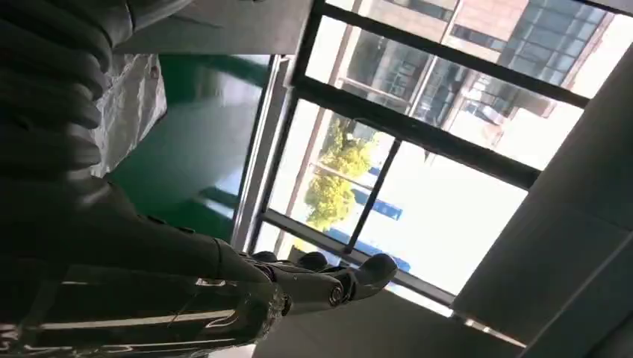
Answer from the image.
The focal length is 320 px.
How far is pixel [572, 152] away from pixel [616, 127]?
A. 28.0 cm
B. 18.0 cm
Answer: A. 28.0 cm
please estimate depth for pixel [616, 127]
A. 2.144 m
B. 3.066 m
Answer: A. 2.144 m
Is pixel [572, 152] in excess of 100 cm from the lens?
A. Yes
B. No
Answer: A. Yes
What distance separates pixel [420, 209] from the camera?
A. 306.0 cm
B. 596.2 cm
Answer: A. 306.0 cm
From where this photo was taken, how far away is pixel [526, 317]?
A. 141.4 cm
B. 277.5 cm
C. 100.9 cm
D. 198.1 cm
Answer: B. 277.5 cm
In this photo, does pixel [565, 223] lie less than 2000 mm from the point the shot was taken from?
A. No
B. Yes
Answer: A. No
